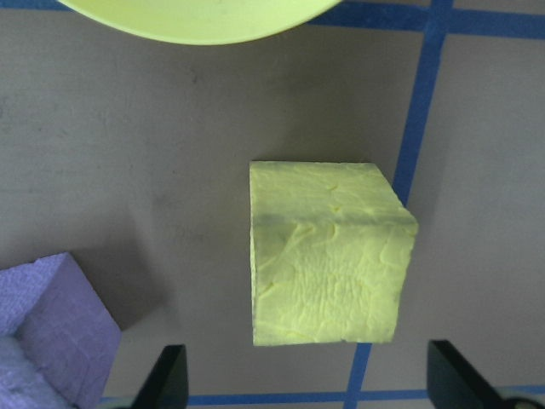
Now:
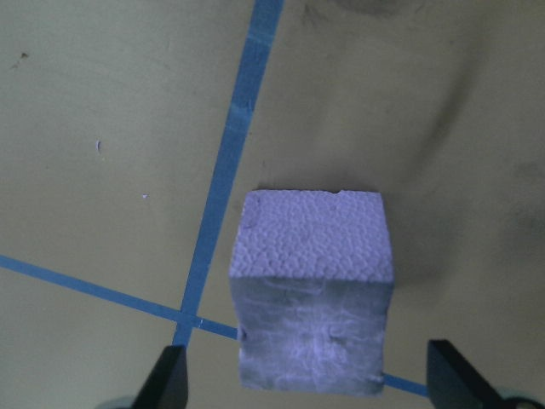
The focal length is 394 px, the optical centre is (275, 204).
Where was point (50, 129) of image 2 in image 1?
out of view
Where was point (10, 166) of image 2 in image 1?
out of view
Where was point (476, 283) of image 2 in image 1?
[196, 296]
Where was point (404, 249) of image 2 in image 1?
[121, 288]
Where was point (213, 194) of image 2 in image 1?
out of view
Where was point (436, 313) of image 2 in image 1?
[186, 331]
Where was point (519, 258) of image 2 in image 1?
[212, 267]
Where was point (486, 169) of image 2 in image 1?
[134, 209]
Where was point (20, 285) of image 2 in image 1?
out of view
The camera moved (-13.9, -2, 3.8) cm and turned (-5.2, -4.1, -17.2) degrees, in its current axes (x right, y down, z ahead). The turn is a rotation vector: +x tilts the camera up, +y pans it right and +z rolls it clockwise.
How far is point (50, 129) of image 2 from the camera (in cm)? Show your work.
Same point in image 1: out of view, so can't triangulate
Estimated depth ≈ 18.0 cm
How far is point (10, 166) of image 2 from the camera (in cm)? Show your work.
Same point in image 1: out of view, so can't triangulate
Estimated depth ≈ 19.4 cm
